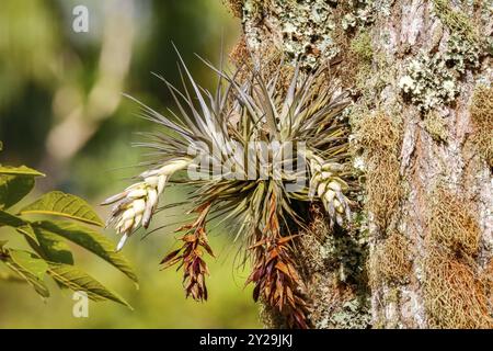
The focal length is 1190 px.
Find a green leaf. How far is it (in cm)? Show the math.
Location: (90, 244)
Edges: (37, 222), (136, 274)
Size in pixels = sqrt((136 - 37)**2 + (274 - 222)**2) = 112 px
Physical size ~ 10.1 cm
Depth = focal length * physical size / size in pixels = 1190 * 10.1 / 112 = 107.3 cm
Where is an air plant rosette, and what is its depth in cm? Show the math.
Location: (248, 173)
Edges: (199, 298), (296, 68)
Size in pixels = sqrt((296 - 199)**2 + (298 - 68)**2) = 250 px
Physical size ~ 26.3 cm
Depth = focal length * physical size / size in pixels = 1190 * 26.3 / 250 = 125.2 cm
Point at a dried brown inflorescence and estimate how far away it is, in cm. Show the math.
Location: (278, 273)
Edges: (271, 199), (293, 327)
Size in pixels = sqrt((293 - 271)**2 + (327 - 199)**2) = 130 px
Physical size ~ 13.4 cm
Depth = focal length * physical size / size in pixels = 1190 * 13.4 / 130 = 122.7 cm
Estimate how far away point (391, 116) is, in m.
1.24
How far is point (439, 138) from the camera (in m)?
1.22
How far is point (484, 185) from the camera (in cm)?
121.2
